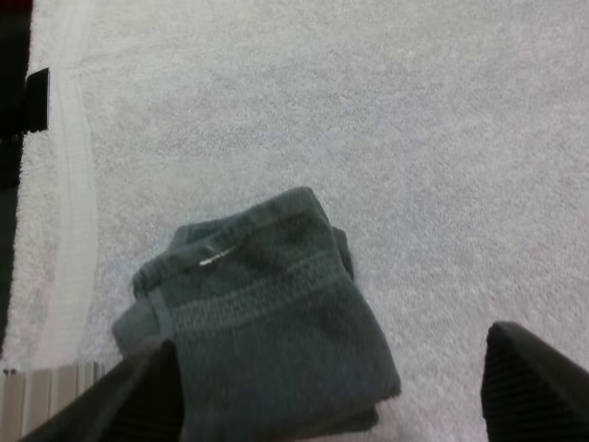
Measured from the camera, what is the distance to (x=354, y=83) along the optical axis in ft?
1.645

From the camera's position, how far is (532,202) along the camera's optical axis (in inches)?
17.17

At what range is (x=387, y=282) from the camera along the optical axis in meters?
0.419

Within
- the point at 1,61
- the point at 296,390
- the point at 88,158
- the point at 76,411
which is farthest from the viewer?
the point at 1,61

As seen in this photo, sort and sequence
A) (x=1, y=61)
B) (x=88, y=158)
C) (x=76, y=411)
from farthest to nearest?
(x=1, y=61) > (x=88, y=158) > (x=76, y=411)

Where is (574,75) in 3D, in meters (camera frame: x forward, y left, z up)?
(0.481, -0.229, 0.132)

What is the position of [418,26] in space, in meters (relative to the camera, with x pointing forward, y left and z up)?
(0.521, -0.104, 0.189)

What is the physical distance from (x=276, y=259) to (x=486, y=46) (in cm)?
29.3

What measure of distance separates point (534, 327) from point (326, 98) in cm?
25.5

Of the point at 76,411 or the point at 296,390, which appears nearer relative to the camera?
the point at 76,411

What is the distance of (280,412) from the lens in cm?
32.7

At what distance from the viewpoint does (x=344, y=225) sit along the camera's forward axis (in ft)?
1.454

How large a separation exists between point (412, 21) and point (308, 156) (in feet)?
0.559

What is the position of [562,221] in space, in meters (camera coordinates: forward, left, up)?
(0.427, -0.194, 0.007)

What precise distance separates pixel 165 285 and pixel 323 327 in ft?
0.366

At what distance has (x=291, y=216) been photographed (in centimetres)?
36.8

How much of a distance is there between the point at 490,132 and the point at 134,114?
311 millimetres

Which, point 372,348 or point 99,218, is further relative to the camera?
point 99,218

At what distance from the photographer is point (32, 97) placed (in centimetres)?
52.9

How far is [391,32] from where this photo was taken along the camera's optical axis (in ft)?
1.711

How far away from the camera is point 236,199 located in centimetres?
46.2

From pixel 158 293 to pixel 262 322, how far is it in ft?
0.241

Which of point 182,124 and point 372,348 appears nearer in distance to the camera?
point 372,348
